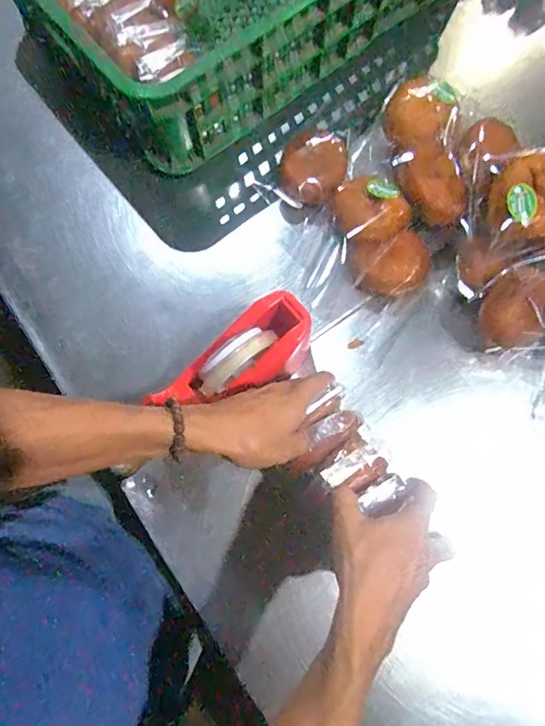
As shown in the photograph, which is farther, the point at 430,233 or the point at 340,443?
the point at 430,233

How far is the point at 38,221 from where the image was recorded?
525 mm

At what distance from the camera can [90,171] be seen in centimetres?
53.6

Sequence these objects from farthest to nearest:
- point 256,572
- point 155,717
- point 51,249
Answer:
point 51,249 → point 256,572 → point 155,717

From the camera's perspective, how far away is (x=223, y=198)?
0.586m

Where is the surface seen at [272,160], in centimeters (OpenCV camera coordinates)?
(0.0, -25.5, 58.6)

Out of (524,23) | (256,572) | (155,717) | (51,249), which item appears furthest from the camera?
(524,23)

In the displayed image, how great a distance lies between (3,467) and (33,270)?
0.297 metres

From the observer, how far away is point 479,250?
502 millimetres

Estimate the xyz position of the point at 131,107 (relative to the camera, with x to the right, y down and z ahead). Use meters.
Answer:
(-0.156, -0.284, 0.517)

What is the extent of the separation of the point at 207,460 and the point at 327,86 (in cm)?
48.3

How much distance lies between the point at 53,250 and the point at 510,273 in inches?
20.05

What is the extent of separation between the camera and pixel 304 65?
1.808 feet

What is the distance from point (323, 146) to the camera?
55.6cm

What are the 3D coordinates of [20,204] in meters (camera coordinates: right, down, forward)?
(-0.279, -0.175, 0.515)

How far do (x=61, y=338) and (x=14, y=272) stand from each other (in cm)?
8.9

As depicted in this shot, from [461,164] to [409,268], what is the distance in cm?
12.1

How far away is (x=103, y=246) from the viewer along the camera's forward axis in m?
0.553

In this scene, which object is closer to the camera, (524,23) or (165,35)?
(165,35)

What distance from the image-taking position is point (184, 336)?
0.581 meters

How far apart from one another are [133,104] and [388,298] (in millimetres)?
359

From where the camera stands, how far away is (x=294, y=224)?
56.7 centimetres

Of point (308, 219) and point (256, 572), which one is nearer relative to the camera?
point (256, 572)
